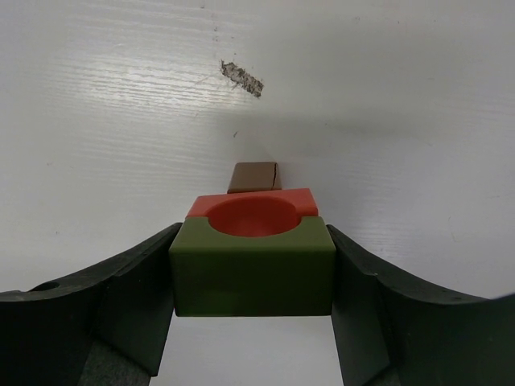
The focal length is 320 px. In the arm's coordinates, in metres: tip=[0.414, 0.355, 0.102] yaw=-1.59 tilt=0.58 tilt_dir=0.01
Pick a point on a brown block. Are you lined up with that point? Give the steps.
Brown block: at (251, 176)
Spot straight below the gripper: (252, 231)
Offset right in the image ~ -0.003 m
Offset up in the image ~ 0.015 m
Image right, in the arm's axes = (cos(yaw), sin(yaw)) = (cos(-1.59), sin(-1.59)) = (-0.019, -1.000)
Image up, in the arm's axes = (-sin(yaw), cos(yaw)) = (1.000, -0.019)
Move = offset right * image right + offset up * image up = -0.003 * (-0.019, -1.000) + 0.015 * (1.000, -0.019) = (0.015, 0.003) m
New position = tip + move = (0.414, 0.355) + (0.015, 0.003) = (0.429, 0.358) m
Distance to move = sqrt(0.015**2 + 0.003**2) = 0.015 m
Lined up (within 0.02 m)? 0.015 < 0.02, so yes
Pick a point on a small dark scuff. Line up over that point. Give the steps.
Small dark scuff: at (231, 71)
Spot straight below the gripper: (252, 231)
Offset right in the image ~ -0.018 m
Offset up in the image ~ 0.076 m
Image right, in the arm's axes = (cos(yaw), sin(yaw)) = (cos(-1.59), sin(-1.59)) = (-0.019, -1.000)
Image up, in the arm's axes = (-sin(yaw), cos(yaw)) = (1.000, -0.019)
Move = offset right * image right + offset up * image up = -0.018 * (-0.019, -1.000) + 0.076 * (1.000, -0.019) = (0.076, 0.017) m
New position = tip + move = (0.414, 0.355) + (0.076, 0.017) = (0.490, 0.372) m
Distance to move = sqrt(0.076**2 + 0.017**2) = 0.078 m
Lined up already (within 0.02 m)? 0.078 >= 0.02, so no
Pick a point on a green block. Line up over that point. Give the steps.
Green block: at (278, 275)
Spot straight below the gripper: (252, 231)
Offset right in the image ~ 0.011 m
Offset up in the image ~ 0.000 m
Image right, in the arm's axes = (cos(yaw), sin(yaw)) = (cos(-1.59), sin(-1.59)) = (-0.019, -1.000)
Image up, in the arm's axes = (-sin(yaw), cos(yaw)) = (1.000, -0.019)
Move = offset right * image right + offset up * image up = 0.011 * (-0.019, -1.000) + 0.000 * (1.000, -0.019) = (0.000, -0.011) m
New position = tip + move = (0.414, 0.355) + (0.000, -0.011) = (0.414, 0.344) m
Distance to move = sqrt(0.000**2 + (-0.011)**2) = 0.011 m
Lined up already (within 0.02 m)? 0.011 < 0.02, so yes
